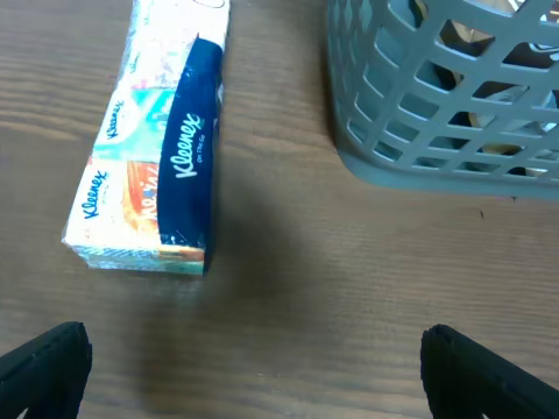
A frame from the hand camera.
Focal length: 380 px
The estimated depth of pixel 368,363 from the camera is 23.8 centimeters.
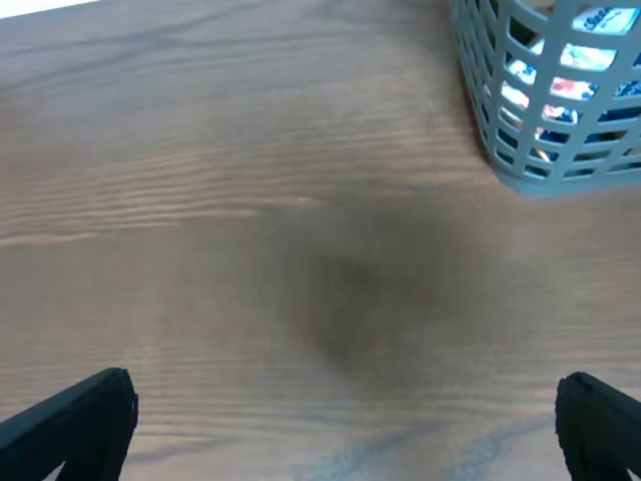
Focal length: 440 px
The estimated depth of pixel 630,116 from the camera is 24.4 centimeters.
